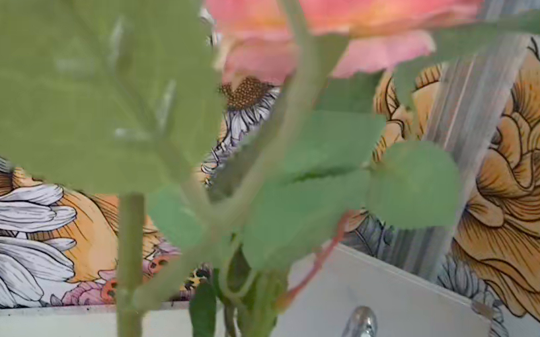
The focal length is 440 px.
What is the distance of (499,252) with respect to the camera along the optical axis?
1.708 feet

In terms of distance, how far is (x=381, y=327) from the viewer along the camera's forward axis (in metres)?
0.435

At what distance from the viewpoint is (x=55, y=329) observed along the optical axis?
54.8cm

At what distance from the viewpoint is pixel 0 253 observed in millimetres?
512

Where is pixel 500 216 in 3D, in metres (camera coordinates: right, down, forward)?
(0.199, 0.036, 0.513)

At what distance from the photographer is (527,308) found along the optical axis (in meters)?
0.499

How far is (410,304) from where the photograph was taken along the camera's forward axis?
458mm

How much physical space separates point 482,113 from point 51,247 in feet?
1.594

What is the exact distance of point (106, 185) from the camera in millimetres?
66

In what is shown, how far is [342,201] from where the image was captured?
142 mm

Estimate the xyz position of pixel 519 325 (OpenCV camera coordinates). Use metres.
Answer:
(0.208, 0.126, 0.513)

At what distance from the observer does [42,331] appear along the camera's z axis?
21.37 inches

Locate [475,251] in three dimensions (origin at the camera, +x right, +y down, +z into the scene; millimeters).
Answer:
(192, 73, 553)
